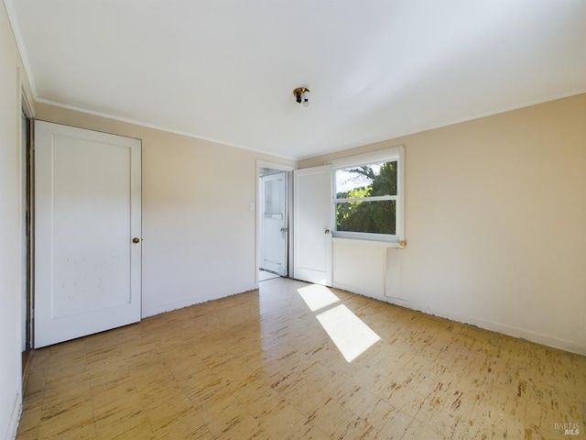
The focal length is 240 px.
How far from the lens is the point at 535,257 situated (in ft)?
7.57

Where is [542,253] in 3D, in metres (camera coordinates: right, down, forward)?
(2.39, 0.32, 2.27)

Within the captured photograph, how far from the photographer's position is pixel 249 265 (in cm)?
388

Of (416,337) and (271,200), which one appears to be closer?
(416,337)

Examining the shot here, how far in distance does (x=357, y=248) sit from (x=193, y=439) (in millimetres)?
2892

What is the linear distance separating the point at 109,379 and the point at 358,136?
3.63 m

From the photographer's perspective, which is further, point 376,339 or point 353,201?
point 353,201

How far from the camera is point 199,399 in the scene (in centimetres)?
163

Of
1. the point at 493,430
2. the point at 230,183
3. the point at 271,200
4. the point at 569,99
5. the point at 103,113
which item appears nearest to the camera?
the point at 493,430

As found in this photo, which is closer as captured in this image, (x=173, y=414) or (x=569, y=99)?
(x=173, y=414)

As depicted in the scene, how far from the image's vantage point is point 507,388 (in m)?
1.71

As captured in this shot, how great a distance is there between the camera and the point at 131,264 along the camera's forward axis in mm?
2701

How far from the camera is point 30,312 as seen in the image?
86.3 inches

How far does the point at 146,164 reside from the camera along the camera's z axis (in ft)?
9.41

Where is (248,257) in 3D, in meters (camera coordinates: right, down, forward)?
(-0.72, 0.60, 3.87)

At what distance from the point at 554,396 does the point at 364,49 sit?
106 inches

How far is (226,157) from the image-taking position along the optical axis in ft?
11.8

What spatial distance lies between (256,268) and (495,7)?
370 centimetres

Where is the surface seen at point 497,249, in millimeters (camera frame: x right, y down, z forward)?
(2148, 312, 2492)

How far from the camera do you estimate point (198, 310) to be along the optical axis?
123 inches

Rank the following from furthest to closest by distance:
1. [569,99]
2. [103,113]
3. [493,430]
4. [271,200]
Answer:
[271,200] → [103,113] → [569,99] → [493,430]

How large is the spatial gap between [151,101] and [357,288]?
3514 mm

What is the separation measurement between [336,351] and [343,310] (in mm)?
938
